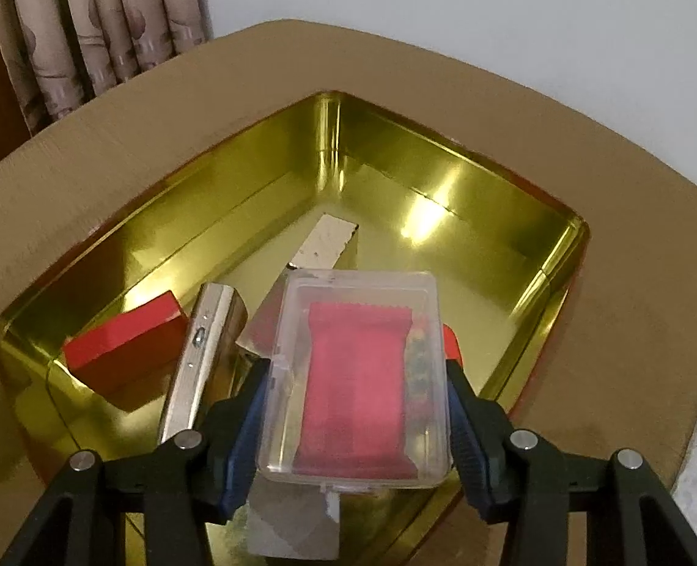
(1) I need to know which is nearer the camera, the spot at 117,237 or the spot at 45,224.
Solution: The spot at 117,237
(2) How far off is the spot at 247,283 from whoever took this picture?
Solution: About 0.187 metres
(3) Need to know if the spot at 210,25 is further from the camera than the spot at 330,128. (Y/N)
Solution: Y
